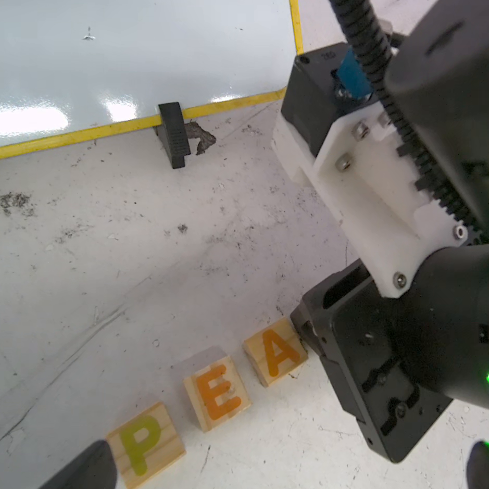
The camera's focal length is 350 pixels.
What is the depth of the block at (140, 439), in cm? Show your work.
Real size ≈ 2.8 cm
Edges: (129, 421), (161, 471)
Size in the image = sqrt((161 - 129)^2 + (471 - 421)^2) = 59 px
Depth = focal length * real size / size in the image = 350 * 2.8 / 59 = 16.6 cm
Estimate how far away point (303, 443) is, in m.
0.215
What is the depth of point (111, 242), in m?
0.223
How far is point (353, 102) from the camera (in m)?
0.130
